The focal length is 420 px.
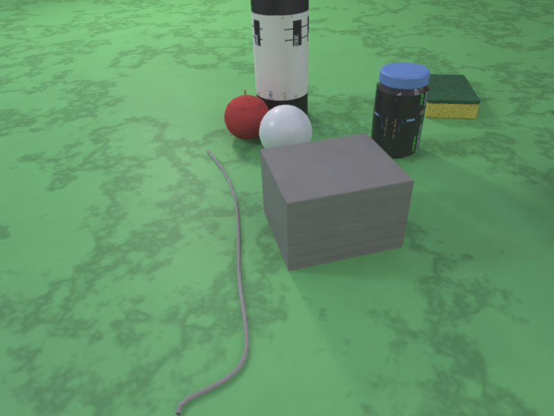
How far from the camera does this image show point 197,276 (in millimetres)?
373

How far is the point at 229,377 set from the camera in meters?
0.290

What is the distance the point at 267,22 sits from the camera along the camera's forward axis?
1.752 ft

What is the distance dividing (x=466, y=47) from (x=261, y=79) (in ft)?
1.818

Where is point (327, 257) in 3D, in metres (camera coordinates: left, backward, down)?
(-0.045, -0.377, 0.044)

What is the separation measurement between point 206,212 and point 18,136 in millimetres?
363

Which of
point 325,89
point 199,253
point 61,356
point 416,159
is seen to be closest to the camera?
point 61,356

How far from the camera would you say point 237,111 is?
547 mm

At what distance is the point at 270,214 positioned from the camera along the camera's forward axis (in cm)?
41.1

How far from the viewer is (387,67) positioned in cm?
49.5

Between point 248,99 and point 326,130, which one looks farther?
point 326,130

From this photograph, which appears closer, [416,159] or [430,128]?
[416,159]

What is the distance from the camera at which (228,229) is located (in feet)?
1.397

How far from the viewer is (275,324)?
32.8cm

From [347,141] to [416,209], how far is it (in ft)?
0.351

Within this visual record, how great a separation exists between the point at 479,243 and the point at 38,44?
1.091 metres

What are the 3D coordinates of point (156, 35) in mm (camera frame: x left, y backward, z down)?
(305, -1068, -435)

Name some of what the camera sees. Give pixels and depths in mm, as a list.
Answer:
- jar (400, 107): 485 mm
- sponge (451, 98): 606 mm
- ball (284, 127): 493 mm
